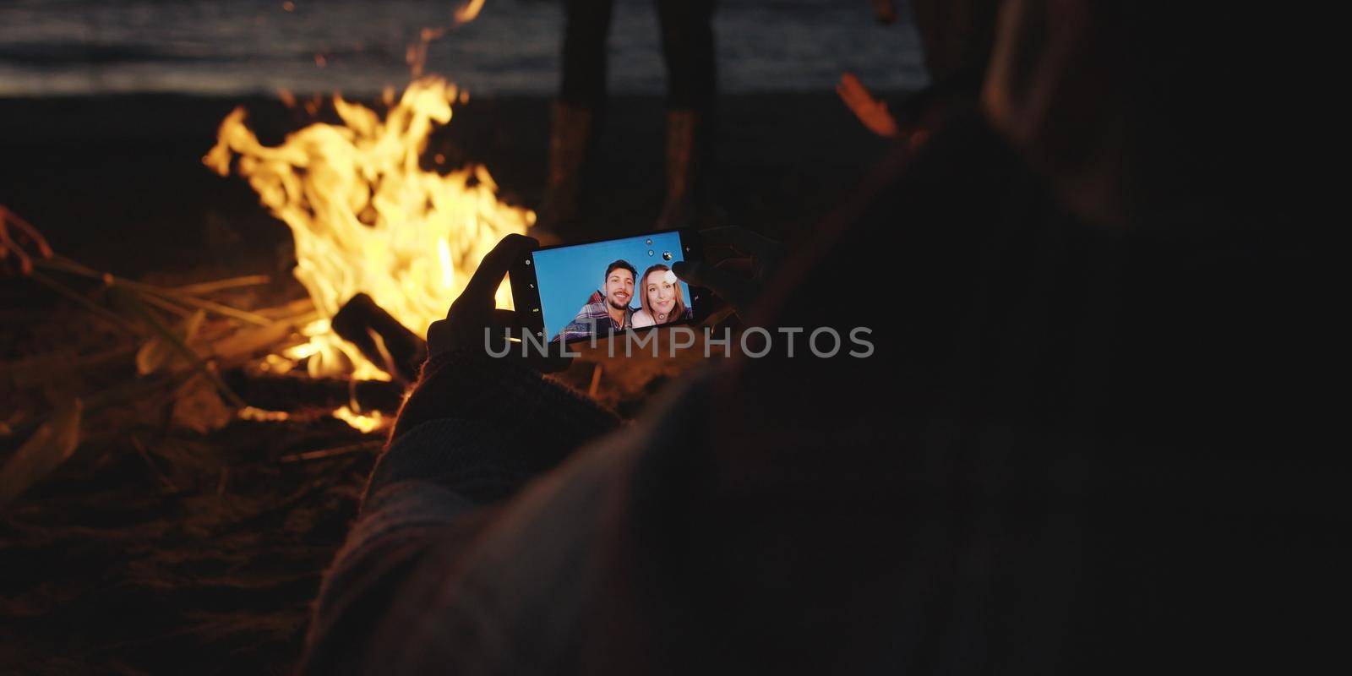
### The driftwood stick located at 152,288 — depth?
~283.2 cm

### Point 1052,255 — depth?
~107.3 cm

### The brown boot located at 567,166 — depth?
~370.8 cm

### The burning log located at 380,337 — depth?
~256.2 cm

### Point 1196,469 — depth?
~106.4 cm

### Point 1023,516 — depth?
~107.6 cm

